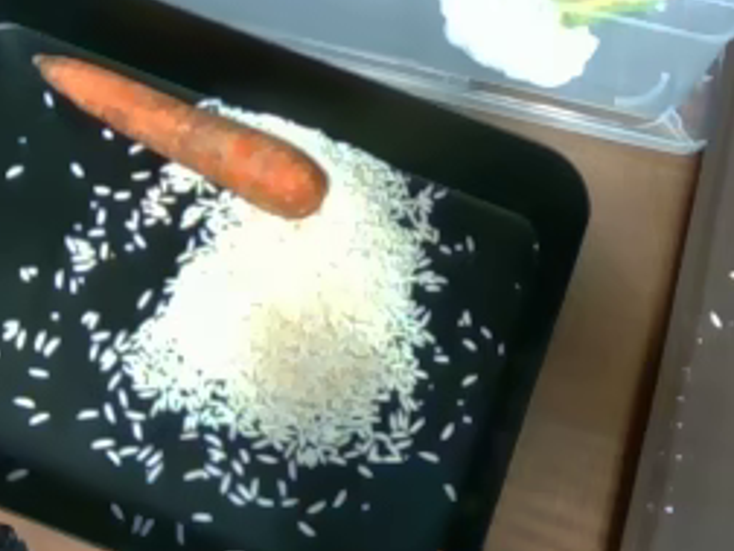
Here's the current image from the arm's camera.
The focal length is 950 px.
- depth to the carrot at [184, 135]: 36.3 centimetres
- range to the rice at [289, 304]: 36.1 centimetres
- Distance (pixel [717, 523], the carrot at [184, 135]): 24.4 centimetres
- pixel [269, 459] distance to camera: 33.9 centimetres
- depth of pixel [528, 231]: 37.9 centimetres
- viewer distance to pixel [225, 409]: 34.5 centimetres
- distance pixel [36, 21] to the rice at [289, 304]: 16.1 centimetres
